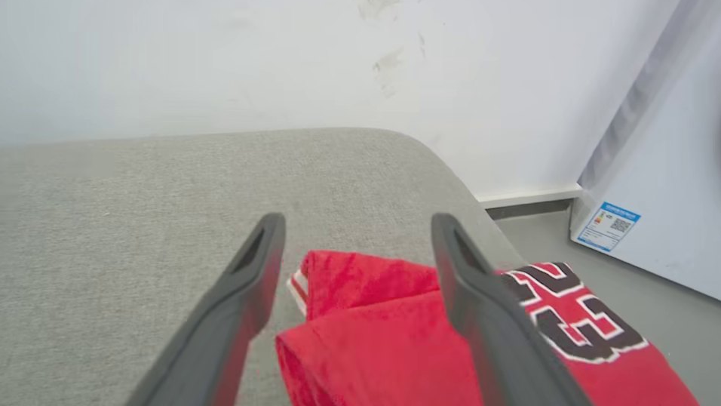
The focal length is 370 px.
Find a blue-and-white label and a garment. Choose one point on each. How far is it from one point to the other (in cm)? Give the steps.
Blue-and-white label: pixel (612, 222), depth ≈ 75.0 cm
Garment: pixel (374, 358), depth ≈ 16.1 cm
Difference in the image plane ≈ 52.6 cm
Depth difference = 75.0 − 16.1 = 58.9 cm
Straight-line distance = √(difference in the image plane² + depth difference²) = √(52.6² + 58.9²) = 79.0 cm
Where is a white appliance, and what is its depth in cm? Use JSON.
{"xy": [669, 213], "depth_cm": 68.9}
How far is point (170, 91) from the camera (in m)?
0.498
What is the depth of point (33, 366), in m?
0.176
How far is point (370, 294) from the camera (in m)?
0.200
